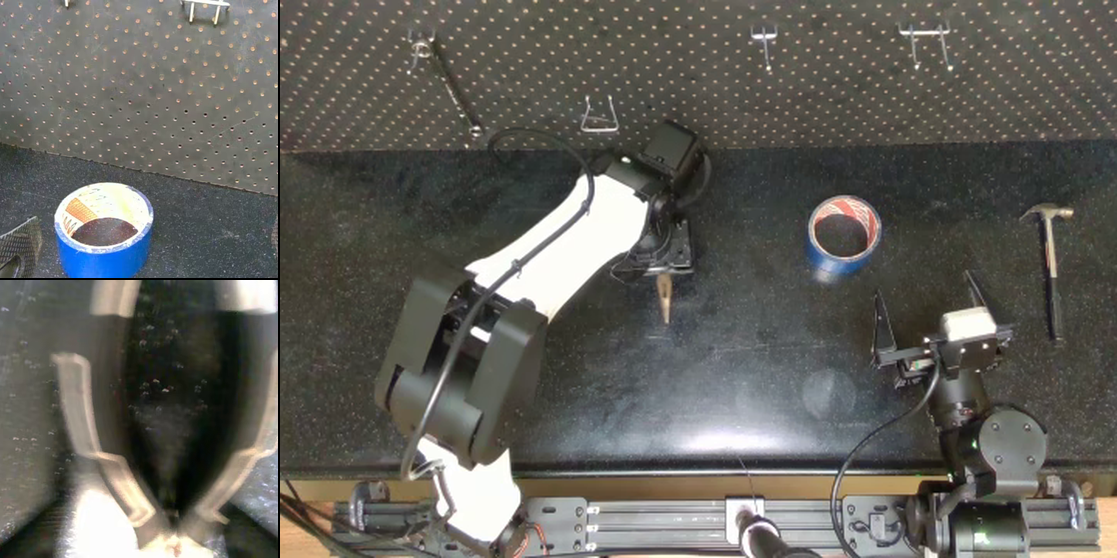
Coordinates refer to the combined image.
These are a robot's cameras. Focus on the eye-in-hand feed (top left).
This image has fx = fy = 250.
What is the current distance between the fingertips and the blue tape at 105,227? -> 20.2 centimeters
